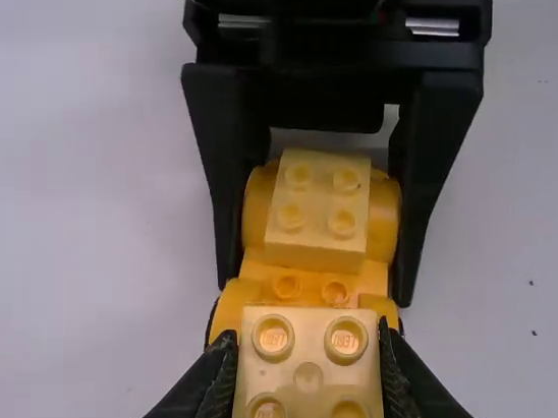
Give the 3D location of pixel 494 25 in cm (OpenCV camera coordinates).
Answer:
(13.9, -11.8, 24.7)

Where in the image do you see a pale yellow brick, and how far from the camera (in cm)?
(311,373), 8.8 cm

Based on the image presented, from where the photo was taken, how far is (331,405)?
8.3cm

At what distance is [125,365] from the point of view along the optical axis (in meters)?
0.146

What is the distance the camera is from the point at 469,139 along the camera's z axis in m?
0.197

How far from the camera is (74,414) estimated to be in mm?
138

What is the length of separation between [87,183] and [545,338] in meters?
0.206

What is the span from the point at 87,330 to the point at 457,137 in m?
0.148

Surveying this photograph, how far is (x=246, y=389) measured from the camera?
0.287ft

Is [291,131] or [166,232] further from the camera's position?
[291,131]

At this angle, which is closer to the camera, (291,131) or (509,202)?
(509,202)

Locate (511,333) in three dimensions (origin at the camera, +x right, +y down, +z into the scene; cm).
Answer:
(8.8, 4.7, 14.5)

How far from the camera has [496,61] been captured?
228 millimetres

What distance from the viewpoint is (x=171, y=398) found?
2.50 inches

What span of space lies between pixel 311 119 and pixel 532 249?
0.360ft

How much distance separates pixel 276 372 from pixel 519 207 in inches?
5.69

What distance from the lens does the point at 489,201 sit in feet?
0.580

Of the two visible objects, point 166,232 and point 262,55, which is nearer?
point 262,55
